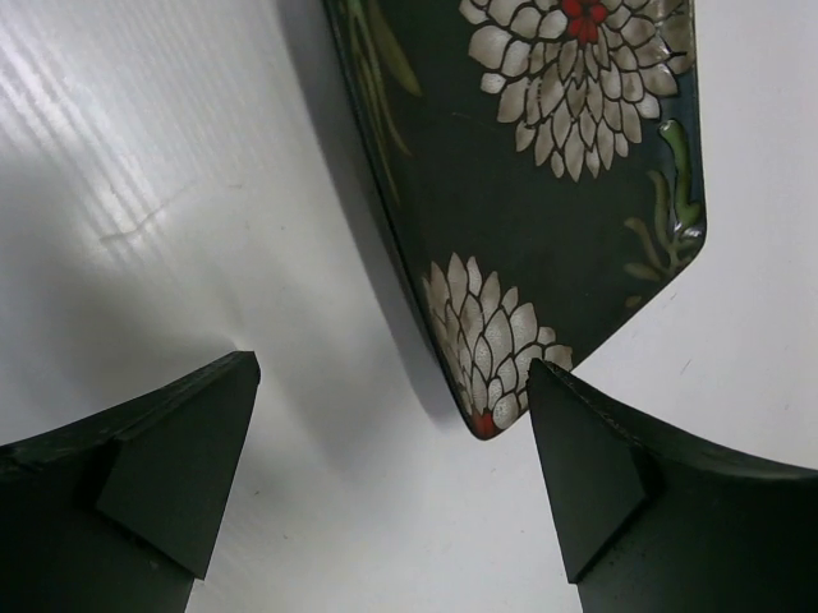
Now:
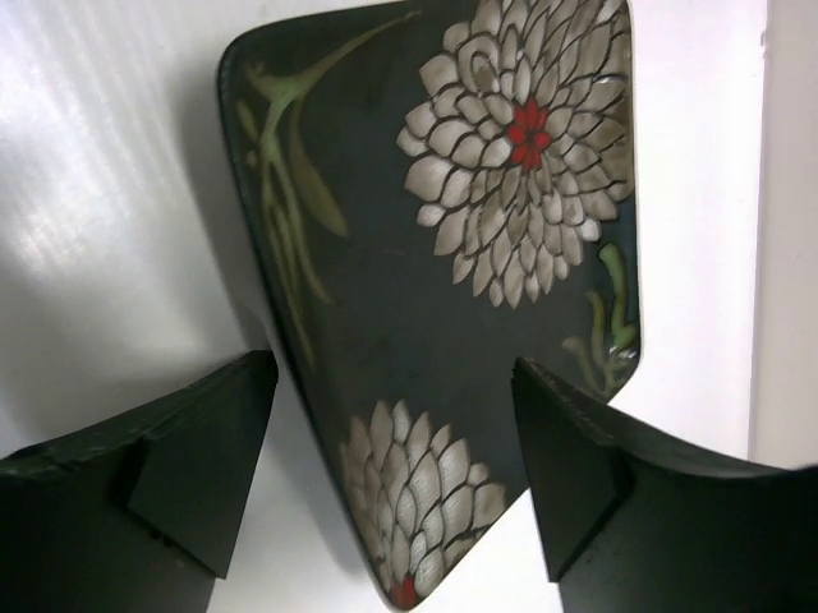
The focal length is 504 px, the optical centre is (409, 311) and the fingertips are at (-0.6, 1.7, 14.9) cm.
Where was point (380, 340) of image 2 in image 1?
[453, 196]
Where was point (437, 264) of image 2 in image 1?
[501, 130]
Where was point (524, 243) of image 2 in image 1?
[583, 117]
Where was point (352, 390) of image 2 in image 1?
[430, 236]
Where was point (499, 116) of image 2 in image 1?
out of view
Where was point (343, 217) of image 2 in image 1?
[415, 78]
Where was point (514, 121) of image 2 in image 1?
out of view
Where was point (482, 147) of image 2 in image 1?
[539, 18]
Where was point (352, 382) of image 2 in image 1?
[430, 230]
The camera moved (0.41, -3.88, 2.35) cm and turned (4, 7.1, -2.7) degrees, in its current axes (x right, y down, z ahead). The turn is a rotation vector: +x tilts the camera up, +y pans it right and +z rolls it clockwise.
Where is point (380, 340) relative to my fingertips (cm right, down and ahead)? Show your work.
In image 1: (453, 196)
Lens distortion: small
Corrected for the turn = (453, 196) rotated by (-4, -7.1, 2.7) degrees = (395, 234)
Disparity in y = 234 − 340 = -106 px
Pixels from centre = 234 − 311 = -77 px
Depth = (focal length × move down − pixels from centre × move ahead) / disparity = (504 × (-3.88) − (-77) × 2.35) / (-106) = (-1955.52 − (-180.95)) / (-106) = -1774.57 / (-106) = 16.7 cm
Right of the camera = (x − centre x) × depth / focal length = (380 − 409) × 16.7 / 504 = -1.0 cm
Down from the camera = (y − centre y) × depth / focal length = (340 − 311) × 16.7 / 504 = 1.0 cm
From the fingertips = (right, down, depth) − fingertips = (-1.0, 1.0, 16.7) − (-0.6, 1.7, 14.9) = (-0.4, -0.7, 1.8) cm
If I closed now, would that point be between the fingertips? no
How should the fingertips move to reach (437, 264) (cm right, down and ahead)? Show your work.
In image 1: (501, 130)
Lens distortion: small
Corrected for the turn = (501, 130) rotated by (-4, -7.1, 2.7) degrees = (444, 174)
Disparity in y = 174 − 264 = -90 px
Pixels from centre = 174 − 311 = -137 px
Depth = (focal length × move down − pixels from centre × move ahead) / disparity = (504 × (-3.88) − (-137) × 2.35) / (-90) = (-1955.52 − (-321.95)) / (-90) = -1633.57 / (-90) = 18.2 cm
Right of the camera = (x − centre x) × depth / focal length = (437 − 409) × 18.2 / 504 = 1.0 cm
Down from the camera = (y − centre y) × depth / focal length = (264 − 311) × 18.2 / 504 = -1.7 cm
From the fingertips = (right, down, depth) − fingertips = (1.0, -1.7, 18.2) − (-0.6, 1.7, 14.9) = (1.6, -3.4, 3.3) cm
If I closed now, would that point be between the fingertips? no
